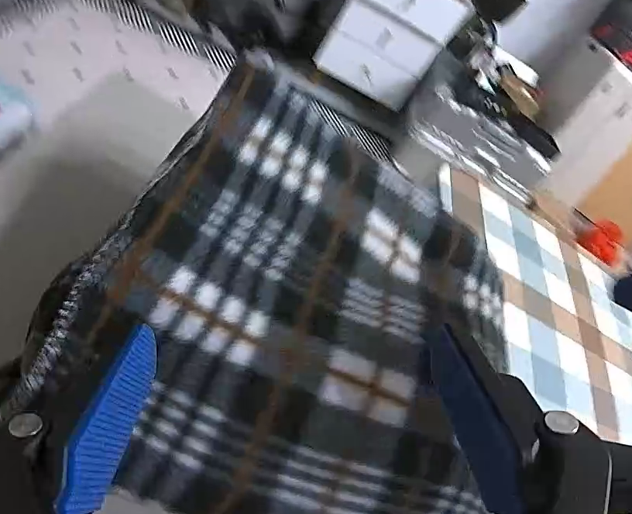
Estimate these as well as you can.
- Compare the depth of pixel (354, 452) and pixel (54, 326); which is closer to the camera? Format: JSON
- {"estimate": "pixel (54, 326)"}
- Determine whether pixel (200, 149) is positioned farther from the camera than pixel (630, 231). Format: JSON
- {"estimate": false}
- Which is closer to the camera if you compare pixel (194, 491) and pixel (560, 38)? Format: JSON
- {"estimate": "pixel (194, 491)"}
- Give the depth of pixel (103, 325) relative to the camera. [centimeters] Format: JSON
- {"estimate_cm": 13.1}
